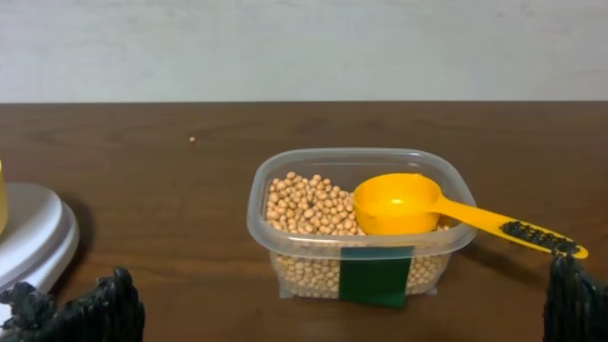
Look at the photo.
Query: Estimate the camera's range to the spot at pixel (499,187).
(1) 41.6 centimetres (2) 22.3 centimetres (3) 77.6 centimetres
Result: 1
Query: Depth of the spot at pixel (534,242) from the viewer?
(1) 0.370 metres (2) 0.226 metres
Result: 2
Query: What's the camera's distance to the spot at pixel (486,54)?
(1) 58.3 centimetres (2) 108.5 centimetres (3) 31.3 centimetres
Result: 1
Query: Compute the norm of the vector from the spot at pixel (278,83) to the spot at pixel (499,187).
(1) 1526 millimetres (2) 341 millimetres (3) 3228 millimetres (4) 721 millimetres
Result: 2
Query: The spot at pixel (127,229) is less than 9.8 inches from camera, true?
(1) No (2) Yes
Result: 1
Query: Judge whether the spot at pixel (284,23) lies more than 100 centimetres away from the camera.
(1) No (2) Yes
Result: 1
